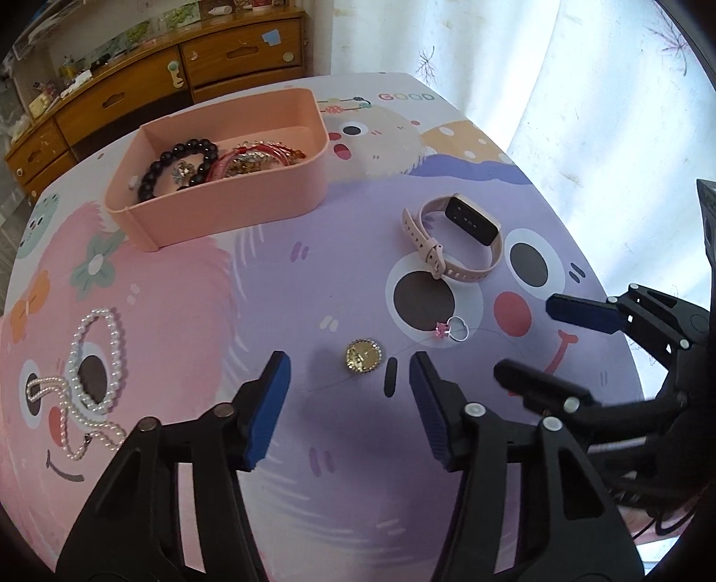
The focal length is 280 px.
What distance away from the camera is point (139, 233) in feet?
0.50

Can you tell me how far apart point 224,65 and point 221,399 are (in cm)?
83.0

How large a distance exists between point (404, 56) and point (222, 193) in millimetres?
421

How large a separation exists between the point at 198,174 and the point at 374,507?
0.26m

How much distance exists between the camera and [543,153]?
0.21 meters

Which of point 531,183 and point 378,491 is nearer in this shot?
point 378,491

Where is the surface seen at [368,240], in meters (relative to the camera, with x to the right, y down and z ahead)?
(0.012, -0.028, 0.188)

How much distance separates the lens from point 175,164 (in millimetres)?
218

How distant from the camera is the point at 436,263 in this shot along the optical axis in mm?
168

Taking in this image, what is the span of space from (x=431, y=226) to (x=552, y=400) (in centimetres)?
14.7

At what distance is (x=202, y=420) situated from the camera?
6.7 cm

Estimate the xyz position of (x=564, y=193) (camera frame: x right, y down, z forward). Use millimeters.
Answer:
(216, -88, 206)

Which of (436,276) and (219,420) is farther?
(436,276)

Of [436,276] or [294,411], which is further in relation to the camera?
[436,276]

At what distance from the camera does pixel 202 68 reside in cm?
50.8

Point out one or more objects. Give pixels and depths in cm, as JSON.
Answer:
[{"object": "pink tray", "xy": [224, 211], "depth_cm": 16.7}, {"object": "little gold brooch", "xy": [363, 355], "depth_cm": 14.7}, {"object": "table mat", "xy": [269, 278], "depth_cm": 17.0}]

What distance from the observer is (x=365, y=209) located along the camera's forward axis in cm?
20.1

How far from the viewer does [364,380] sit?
0.14 meters
